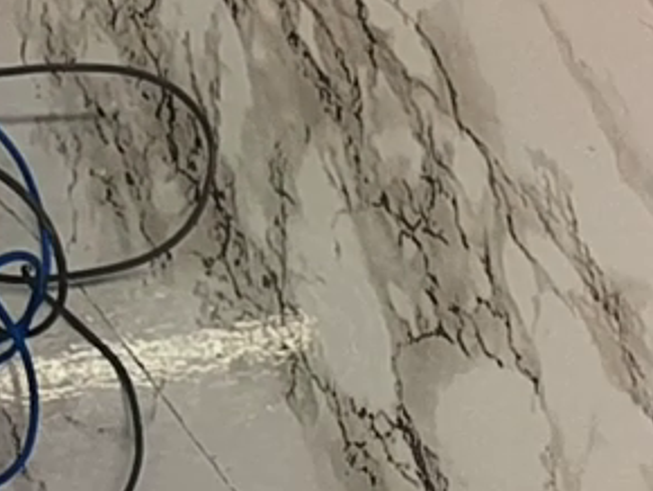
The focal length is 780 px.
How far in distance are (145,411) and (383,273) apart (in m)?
0.078

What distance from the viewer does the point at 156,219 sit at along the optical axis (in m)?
0.194

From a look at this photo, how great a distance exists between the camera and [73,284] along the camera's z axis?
18.1 cm

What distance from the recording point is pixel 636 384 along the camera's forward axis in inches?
10.23

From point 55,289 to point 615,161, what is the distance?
0.203 m

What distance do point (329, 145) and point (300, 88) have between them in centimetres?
1.8

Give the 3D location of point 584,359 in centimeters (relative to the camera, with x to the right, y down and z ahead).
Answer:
(8.7, 3.8, 25.0)

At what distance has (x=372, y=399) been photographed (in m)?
0.211

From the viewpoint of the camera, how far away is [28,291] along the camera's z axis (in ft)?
0.576

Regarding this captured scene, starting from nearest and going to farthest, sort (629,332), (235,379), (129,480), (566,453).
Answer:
1. (129,480)
2. (235,379)
3. (566,453)
4. (629,332)

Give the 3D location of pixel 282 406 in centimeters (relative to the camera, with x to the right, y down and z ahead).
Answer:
(-1.1, 4.2, 19.9)

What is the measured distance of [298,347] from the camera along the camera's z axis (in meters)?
0.205

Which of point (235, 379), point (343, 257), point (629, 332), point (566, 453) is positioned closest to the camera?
point (235, 379)

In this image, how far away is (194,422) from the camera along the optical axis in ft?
0.617

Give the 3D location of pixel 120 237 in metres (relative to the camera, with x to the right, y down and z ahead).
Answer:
(-0.051, -0.002, 0.189)

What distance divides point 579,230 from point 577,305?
0.026m

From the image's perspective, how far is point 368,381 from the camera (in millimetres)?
212

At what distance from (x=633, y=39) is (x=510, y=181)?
104mm

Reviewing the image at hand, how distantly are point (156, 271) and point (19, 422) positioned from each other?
5.1 centimetres

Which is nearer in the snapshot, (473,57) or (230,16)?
(230,16)

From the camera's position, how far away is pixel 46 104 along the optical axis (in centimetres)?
18.6

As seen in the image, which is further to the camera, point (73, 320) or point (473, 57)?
point (473, 57)

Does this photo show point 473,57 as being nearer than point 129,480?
No
